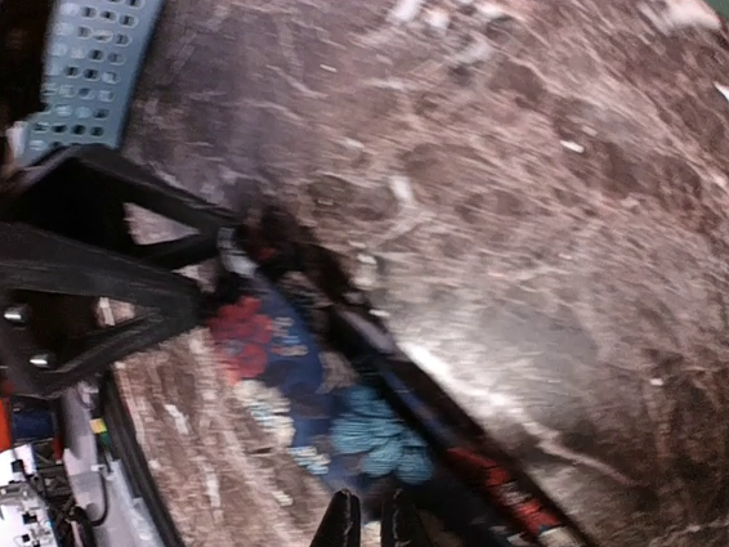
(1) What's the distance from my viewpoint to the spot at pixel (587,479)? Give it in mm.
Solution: 78 mm.
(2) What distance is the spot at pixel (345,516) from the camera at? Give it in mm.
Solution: 78 mm.
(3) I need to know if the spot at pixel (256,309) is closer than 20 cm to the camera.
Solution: Yes.
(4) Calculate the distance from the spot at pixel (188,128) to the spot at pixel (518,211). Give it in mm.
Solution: 184 mm.
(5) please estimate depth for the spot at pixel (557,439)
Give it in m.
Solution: 0.084 m.
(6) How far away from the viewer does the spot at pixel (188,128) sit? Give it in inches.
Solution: 8.3 in.
